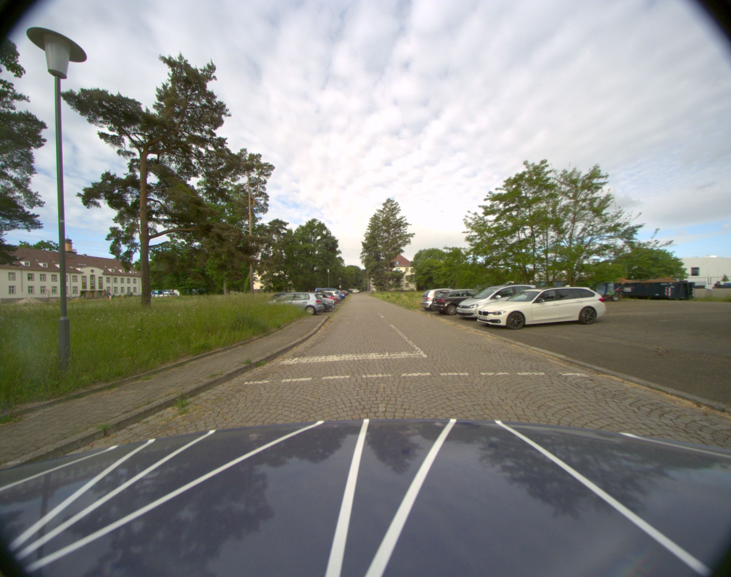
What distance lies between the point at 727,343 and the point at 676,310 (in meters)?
9.19

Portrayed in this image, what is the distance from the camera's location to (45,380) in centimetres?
382

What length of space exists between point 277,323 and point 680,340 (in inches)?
490

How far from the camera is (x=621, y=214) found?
18679 mm

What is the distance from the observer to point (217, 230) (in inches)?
627

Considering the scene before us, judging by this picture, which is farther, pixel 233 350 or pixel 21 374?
pixel 233 350

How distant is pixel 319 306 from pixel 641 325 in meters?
14.7

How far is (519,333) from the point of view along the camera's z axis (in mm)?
9088

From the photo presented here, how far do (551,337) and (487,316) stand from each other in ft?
6.65

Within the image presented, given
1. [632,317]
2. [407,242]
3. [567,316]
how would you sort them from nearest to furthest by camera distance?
1. [567,316]
2. [632,317]
3. [407,242]

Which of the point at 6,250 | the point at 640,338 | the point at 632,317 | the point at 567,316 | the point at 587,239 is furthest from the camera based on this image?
the point at 6,250

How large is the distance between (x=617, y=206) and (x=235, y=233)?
2770cm

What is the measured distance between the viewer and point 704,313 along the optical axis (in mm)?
11404

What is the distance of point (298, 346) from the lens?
7749 mm

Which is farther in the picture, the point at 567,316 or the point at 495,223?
the point at 495,223

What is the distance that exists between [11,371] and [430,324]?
1169cm

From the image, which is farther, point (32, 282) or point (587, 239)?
point (32, 282)

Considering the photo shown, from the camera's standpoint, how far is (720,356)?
5582mm

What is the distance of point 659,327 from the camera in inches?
347

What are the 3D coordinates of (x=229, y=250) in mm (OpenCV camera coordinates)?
(-7839, -2358, 14665)

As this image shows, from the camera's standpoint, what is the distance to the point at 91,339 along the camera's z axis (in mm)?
5338

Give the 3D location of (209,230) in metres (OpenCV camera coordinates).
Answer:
(-9.89, -3.81, 16.08)

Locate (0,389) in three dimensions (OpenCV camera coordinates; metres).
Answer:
(-5.06, 1.35, 3.55)
